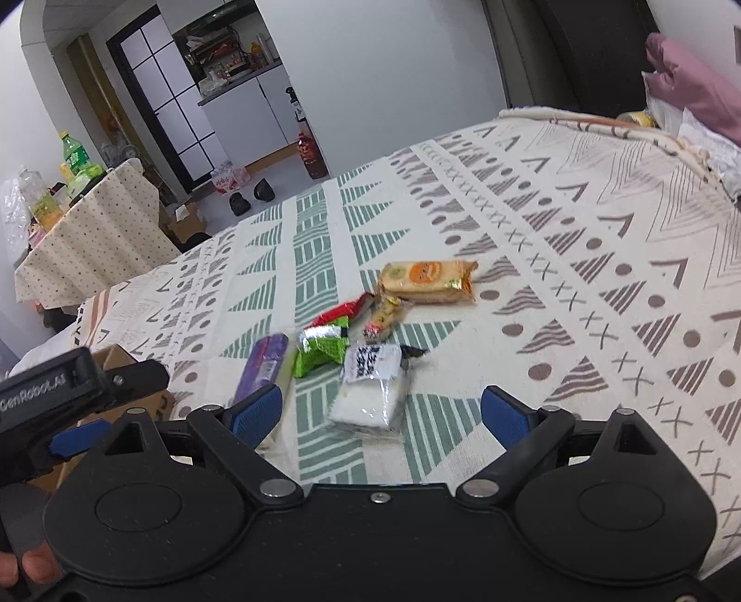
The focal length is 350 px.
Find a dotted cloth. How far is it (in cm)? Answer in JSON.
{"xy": [109, 239], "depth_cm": 72.4}
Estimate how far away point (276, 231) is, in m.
0.551
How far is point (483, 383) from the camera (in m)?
0.234
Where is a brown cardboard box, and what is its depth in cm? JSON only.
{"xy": [109, 358], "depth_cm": 25.5}
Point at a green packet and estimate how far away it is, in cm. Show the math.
Pixel: (323, 346)
Opposite edges: (314, 327), (326, 363)
Size in pixels = √((326 - 314)² + (363 - 327)²) = 38 px
True size ≈ 3.3 cm
Depth = focal length · true size / size in pixels = 350 · 3.3 / 38 = 30.4 cm
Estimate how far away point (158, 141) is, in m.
2.504
